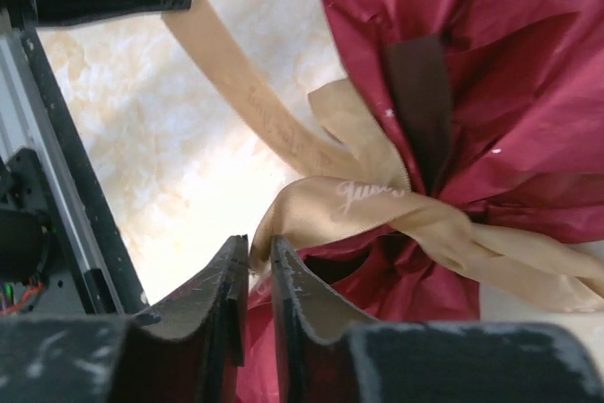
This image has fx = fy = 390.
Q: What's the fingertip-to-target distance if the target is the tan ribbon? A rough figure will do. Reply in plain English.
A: The gap is 40 millimeters.
